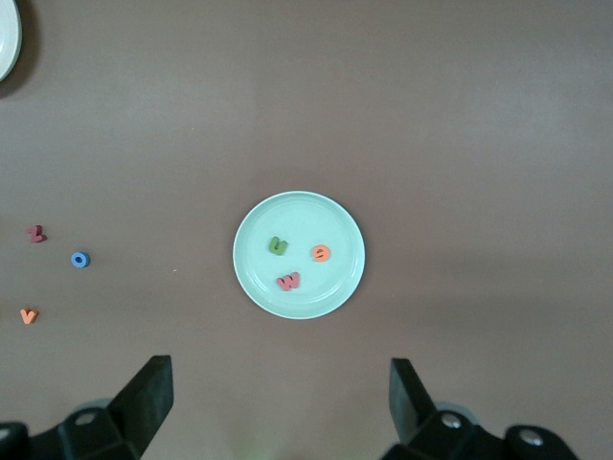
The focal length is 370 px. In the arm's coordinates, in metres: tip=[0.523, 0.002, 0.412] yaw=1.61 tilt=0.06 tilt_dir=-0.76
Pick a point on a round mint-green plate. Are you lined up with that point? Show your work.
Round mint-green plate: at (305, 219)
Spot straight below the gripper: (310, 228)
Gap right in the image ≈ -0.009 m
Gap up in the image ≈ 0.012 m
Image right, in the arm's axes = (cos(yaw), sin(yaw)) = (cos(1.61), sin(1.61)) = (-0.039, 0.999)
Image up, in the arm's axes = (-sin(yaw), cos(yaw)) = (-0.999, -0.039)
Move = gap right * image right + gap up * image up = -0.009 * (-0.039, 0.999) + 0.012 * (-0.999, -0.039) = (-0.012, -0.009) m
Target = tip + move = (0.523, 0.002) + (-0.012, -0.009) = (0.511, -0.007) m
Length of the move = sqrt((-0.012)^2 + (-0.009)^2) = 0.015 m
Lined up (within 0.02 m)? 0.015 < 0.02, so yes
